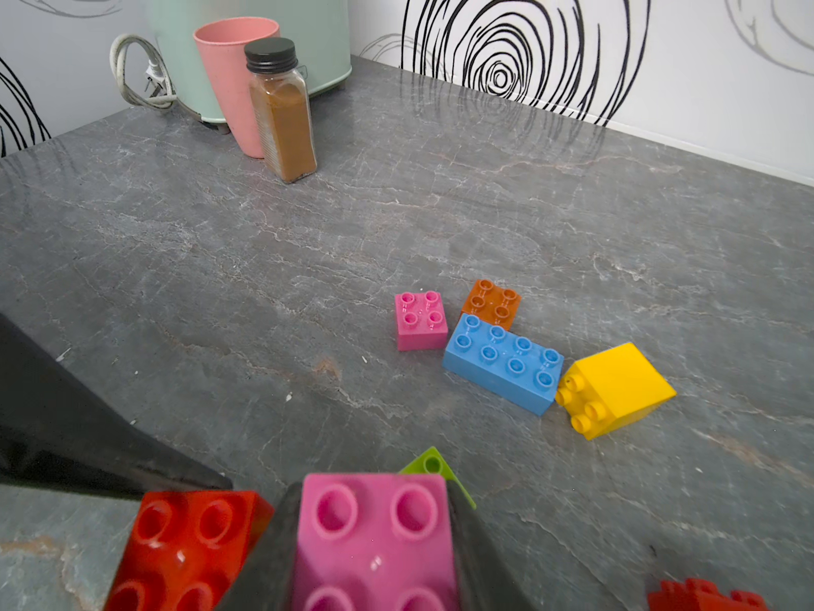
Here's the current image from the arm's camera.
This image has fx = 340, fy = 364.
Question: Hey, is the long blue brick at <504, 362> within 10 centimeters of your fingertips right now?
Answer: No

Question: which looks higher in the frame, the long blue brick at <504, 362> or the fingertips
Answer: The long blue brick at <504, 362>

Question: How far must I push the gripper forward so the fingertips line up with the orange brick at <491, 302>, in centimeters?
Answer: Approximately 14.4 centimeters

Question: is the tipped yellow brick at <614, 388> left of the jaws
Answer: No

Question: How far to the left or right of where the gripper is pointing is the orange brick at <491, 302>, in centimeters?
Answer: 7.9 centimeters to the right

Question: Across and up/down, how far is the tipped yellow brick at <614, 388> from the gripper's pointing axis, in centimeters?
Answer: 12.5 centimeters to the right, 2.8 centimeters down

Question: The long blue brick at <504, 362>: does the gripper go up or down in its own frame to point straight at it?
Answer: Down

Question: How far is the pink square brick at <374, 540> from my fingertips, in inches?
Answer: Approximately 1.1 inches

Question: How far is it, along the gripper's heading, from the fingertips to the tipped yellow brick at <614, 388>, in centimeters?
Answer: Approximately 7.9 centimeters

